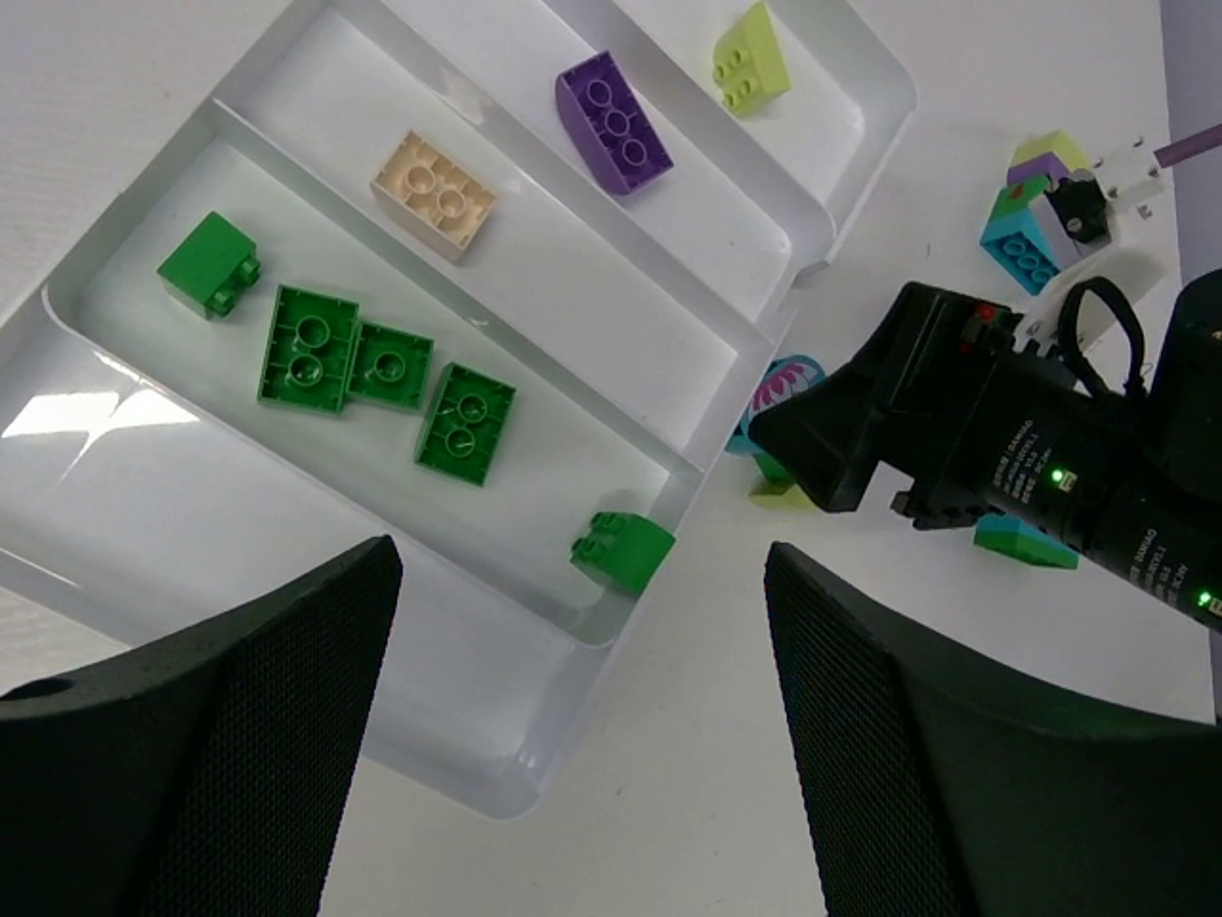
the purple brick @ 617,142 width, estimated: 4 centimetres.
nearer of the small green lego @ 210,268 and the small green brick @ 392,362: The small green lego.
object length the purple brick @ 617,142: 6 centimetres.
